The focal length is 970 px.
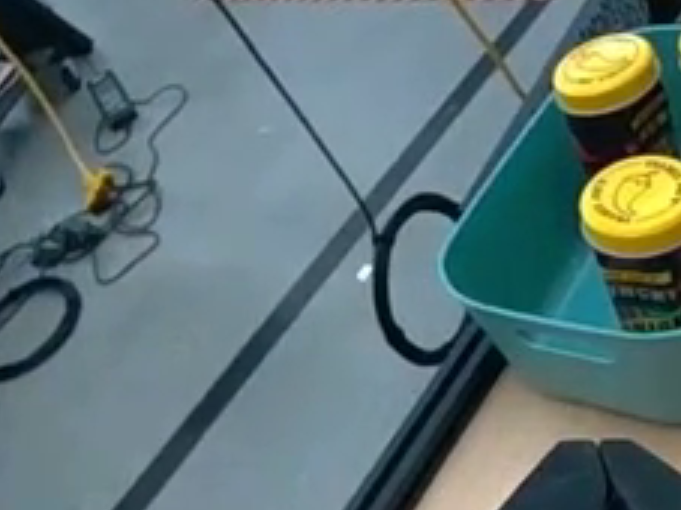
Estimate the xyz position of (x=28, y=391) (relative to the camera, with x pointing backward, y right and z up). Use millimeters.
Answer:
(-2192, -652, -296)

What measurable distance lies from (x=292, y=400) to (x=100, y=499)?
394 mm

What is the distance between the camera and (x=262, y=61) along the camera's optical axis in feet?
8.786

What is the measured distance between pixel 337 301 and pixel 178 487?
465 millimetres

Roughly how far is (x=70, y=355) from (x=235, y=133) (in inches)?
29.34

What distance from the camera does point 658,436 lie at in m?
0.416

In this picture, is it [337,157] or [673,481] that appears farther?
[337,157]

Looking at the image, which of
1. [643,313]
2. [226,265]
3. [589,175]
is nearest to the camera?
[643,313]

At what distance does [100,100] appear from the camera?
308.0cm

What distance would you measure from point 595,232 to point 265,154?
7.086 feet

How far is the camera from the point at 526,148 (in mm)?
482

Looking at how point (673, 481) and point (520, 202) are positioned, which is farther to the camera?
point (520, 202)

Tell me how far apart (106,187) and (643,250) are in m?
2.389

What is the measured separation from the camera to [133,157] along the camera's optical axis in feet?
9.098

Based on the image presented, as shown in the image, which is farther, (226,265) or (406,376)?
(226,265)

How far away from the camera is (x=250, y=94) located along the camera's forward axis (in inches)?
108.55

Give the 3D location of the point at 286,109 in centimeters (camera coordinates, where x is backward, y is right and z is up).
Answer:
(-261.9, -12.7, 37.3)

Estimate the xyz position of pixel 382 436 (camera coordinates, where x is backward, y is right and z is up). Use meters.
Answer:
(-1.642, 0.075, -0.308)

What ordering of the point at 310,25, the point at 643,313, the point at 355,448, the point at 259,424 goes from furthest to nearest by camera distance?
the point at 310,25 > the point at 259,424 > the point at 355,448 > the point at 643,313

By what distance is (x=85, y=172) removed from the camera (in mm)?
2734

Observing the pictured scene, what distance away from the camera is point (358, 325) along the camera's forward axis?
187.8 cm

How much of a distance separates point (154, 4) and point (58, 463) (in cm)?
198.6

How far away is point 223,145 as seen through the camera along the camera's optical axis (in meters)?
2.624
